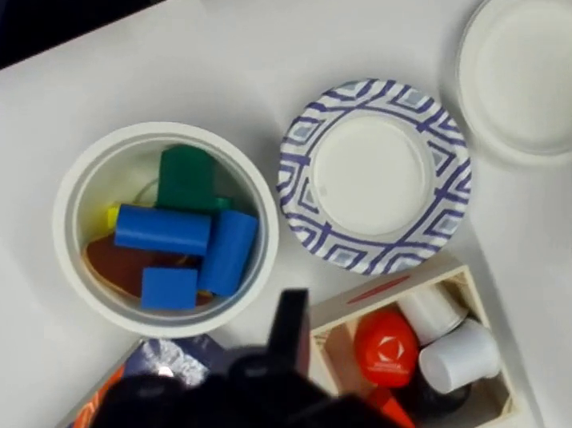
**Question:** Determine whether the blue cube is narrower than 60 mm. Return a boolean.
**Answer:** true

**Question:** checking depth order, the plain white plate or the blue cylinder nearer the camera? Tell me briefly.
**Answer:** Looks like the blue cylinder.

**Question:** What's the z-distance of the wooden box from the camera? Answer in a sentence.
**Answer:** It's 461 mm away.

